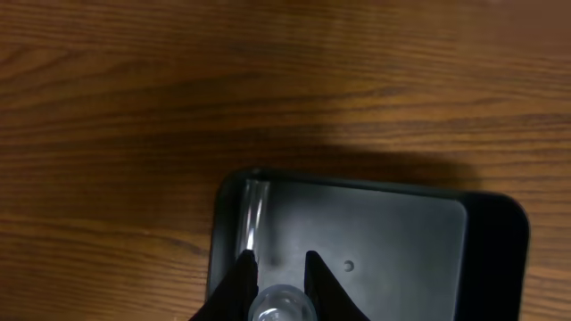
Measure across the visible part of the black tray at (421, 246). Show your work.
Actual size ≈ 18.9 cm
Edges: (212, 232), (523, 266)
Size in the image = √((523 - 212)² + (266 - 232)²) = 313 px
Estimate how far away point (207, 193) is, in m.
0.21
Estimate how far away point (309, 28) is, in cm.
21.3
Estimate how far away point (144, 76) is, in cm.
21.3
